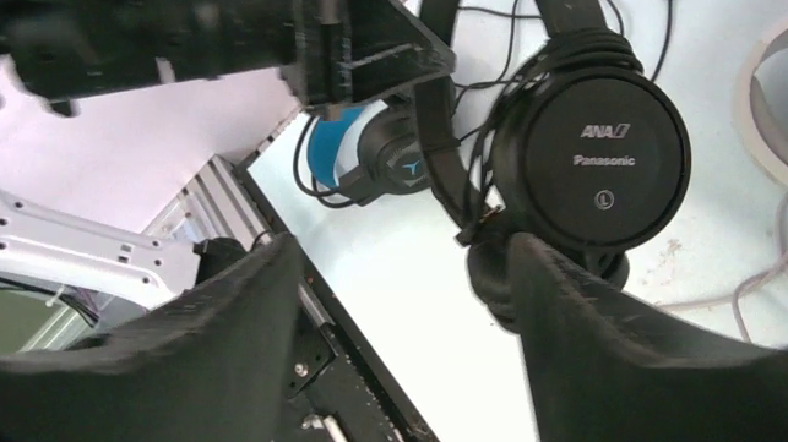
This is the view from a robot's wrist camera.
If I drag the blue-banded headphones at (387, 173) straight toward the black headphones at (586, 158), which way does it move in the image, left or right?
right

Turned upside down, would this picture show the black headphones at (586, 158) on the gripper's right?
no

